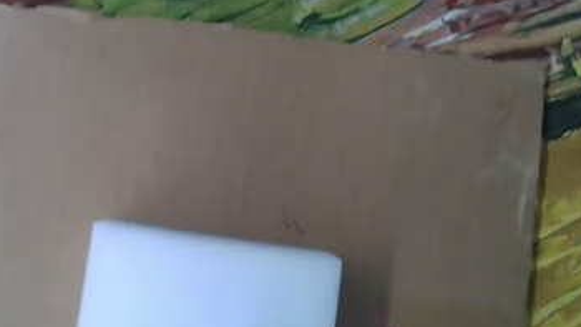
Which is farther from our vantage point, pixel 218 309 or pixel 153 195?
pixel 153 195

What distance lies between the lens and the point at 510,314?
13.31 inches

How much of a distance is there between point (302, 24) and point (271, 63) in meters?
0.024

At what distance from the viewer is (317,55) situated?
0.331 m

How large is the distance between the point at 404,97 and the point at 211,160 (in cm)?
8.9

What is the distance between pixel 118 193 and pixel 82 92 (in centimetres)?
4.7

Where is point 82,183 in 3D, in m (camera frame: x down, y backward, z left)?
(0.009, -0.315, 0.089)

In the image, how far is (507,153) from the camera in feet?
1.117

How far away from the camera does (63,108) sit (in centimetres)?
31.6

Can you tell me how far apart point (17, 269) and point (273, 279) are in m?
0.111

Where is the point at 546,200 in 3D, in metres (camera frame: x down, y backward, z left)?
(0.016, -0.345, -0.111)

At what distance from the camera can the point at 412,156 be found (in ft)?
1.099

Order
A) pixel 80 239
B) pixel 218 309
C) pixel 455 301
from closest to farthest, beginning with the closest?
pixel 218 309, pixel 80 239, pixel 455 301

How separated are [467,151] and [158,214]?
13.7 cm

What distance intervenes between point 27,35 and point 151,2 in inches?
2.22

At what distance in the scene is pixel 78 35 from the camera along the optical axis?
318mm

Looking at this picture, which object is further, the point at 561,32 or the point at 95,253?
the point at 561,32

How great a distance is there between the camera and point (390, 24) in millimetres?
340

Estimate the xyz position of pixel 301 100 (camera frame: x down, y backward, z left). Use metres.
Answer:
(-0.028, -0.329, -0.005)

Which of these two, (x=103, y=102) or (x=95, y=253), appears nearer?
(x=95, y=253)

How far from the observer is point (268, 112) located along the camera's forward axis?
0.327 metres

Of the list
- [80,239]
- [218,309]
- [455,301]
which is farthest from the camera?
[455,301]

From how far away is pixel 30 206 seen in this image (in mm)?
312
